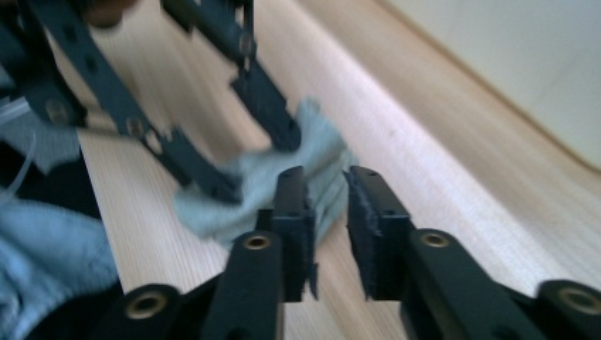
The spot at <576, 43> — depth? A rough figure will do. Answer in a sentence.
The z-distance from the camera to the spot at <576, 43> is 12 cm.
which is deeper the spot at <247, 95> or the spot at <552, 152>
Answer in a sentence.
Of the two, the spot at <247, 95> and the spot at <552, 152>, the farther is the spot at <552, 152>.
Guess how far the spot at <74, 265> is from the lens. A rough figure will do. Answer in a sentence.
The distance between the camera and the spot at <74, 265> comes out to 25 cm.
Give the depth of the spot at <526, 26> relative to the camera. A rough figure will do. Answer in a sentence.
The spot at <526, 26> is at a depth of 13 cm.
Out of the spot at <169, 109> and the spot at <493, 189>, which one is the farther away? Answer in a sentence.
Out of the spot at <169, 109> and the spot at <493, 189>, the one further from the camera is the spot at <169, 109>.
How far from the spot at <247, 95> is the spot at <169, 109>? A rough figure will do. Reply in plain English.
Straight-line distance, the spot at <169, 109> to the spot at <247, 95>: 9 cm.
